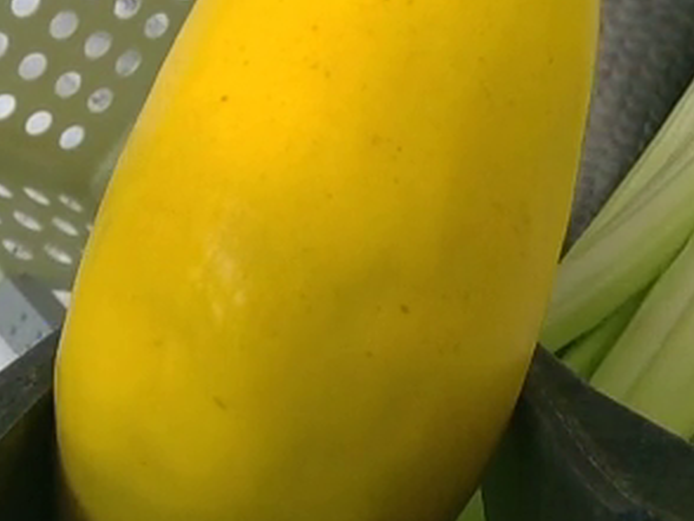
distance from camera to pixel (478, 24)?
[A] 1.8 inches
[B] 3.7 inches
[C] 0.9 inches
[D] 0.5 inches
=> B
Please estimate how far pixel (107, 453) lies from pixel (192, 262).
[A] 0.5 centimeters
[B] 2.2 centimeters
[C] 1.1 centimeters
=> B
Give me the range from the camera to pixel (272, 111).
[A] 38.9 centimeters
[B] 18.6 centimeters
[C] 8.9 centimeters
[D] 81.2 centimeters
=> C
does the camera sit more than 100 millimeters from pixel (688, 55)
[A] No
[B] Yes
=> B
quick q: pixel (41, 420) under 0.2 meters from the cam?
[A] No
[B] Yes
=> B
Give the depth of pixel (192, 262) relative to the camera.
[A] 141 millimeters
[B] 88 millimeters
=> B
